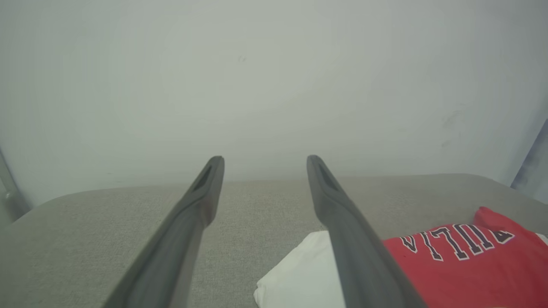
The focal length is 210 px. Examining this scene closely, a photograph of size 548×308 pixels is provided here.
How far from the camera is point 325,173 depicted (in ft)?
0.297

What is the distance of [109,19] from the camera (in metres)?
0.457

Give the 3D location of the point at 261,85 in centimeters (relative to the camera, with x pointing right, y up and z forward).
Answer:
(-3.1, 16.8, 56.8)

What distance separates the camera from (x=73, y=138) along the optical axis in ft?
1.752

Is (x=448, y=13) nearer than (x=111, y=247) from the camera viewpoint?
No

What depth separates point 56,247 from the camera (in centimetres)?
26.7

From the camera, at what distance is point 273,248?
0.284 metres

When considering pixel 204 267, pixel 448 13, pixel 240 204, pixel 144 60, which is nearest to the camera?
pixel 204 267

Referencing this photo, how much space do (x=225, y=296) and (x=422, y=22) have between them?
2.622 feet

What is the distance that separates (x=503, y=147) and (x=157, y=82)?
51.49 inches

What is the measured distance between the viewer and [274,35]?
0.530 m

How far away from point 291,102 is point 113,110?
46.9 centimetres

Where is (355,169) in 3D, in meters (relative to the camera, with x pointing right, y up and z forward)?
(0.286, -0.076, 0.723)

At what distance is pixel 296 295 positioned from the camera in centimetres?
22.5

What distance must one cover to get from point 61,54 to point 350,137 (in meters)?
0.797

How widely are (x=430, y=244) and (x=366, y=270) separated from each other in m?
0.313

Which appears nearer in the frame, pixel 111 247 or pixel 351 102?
pixel 111 247

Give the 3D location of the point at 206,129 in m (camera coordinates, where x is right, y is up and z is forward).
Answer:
(-0.186, 0.049, 0.586)

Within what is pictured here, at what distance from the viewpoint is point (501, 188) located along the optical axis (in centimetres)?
49.5

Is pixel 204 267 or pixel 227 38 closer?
pixel 204 267

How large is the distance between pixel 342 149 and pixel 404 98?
25.4cm

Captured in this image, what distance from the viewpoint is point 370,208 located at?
38.1 cm

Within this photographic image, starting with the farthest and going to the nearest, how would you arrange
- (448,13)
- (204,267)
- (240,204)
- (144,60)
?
(448,13), (144,60), (240,204), (204,267)
